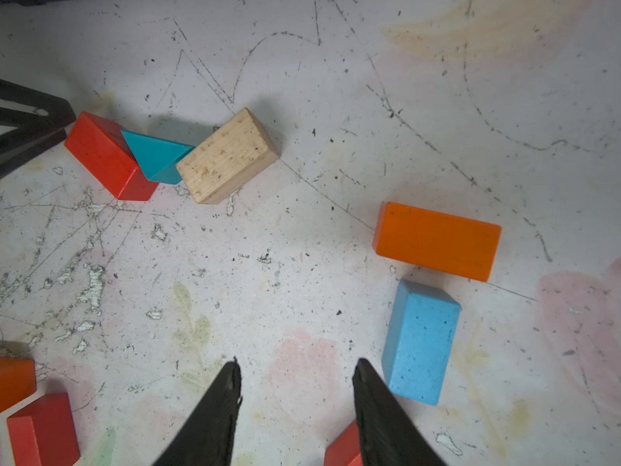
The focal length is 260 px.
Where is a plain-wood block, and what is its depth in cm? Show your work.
Pixel: (235, 154)
Opposite edges: (188, 188), (264, 130)
Size in pixels = √((264 − 188)² + (188 − 130)²) = 96 px
Actual size ≈ 6.2 cm
Depth = focal length × actual size / size in pixels = 260 × 6.2 / 96 = 16.8 cm
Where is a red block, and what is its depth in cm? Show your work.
Pixel: (97, 144)
Opposite edges: (94, 176), (127, 144)
Size in pixels = √((127 − 94)² + (176 − 144)²) = 46 px
Actual size ≈ 3.2 cm
Depth = focal length × actual size / size in pixels = 260 × 3.2 / 46 = 18.1 cm
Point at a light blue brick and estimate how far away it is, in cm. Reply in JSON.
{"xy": [159, 154], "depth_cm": 17.7}
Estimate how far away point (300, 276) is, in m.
0.19
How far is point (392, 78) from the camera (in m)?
0.17
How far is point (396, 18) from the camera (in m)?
0.17
